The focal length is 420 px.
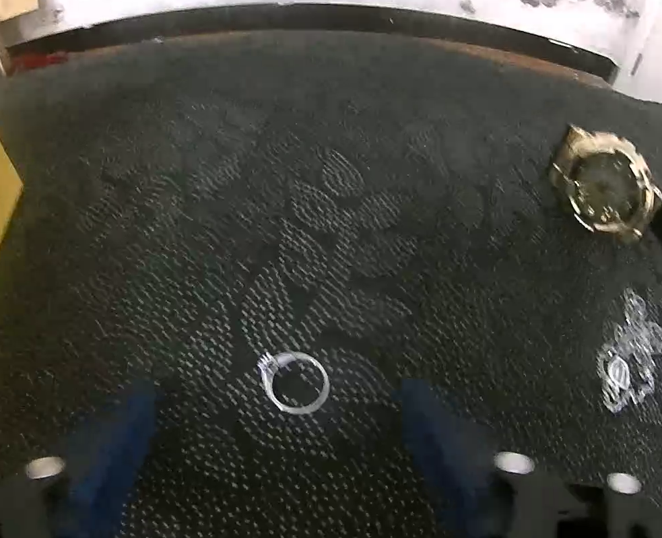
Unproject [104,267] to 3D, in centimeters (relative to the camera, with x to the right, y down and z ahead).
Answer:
(-8.6, -0.1, 14.1)

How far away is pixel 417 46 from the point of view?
276mm

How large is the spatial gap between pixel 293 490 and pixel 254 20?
4.810 feet

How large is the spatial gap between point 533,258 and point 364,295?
0.079 meters

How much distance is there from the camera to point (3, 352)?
0.115 m

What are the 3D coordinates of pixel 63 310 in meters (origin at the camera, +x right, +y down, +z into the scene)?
(-0.098, 0.015, 0.128)

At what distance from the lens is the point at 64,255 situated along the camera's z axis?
0.468ft

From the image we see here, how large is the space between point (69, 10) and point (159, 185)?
1.500 m

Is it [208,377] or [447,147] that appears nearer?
[208,377]

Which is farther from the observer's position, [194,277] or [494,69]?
[494,69]

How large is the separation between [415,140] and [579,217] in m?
0.091

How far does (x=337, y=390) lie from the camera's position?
0.124 meters

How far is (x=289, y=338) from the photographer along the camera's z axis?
0.133 metres

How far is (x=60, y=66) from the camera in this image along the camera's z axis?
0.795 feet

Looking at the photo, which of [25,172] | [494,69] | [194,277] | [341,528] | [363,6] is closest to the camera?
[341,528]

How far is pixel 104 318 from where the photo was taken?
0.129 metres

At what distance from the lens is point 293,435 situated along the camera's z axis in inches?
4.51
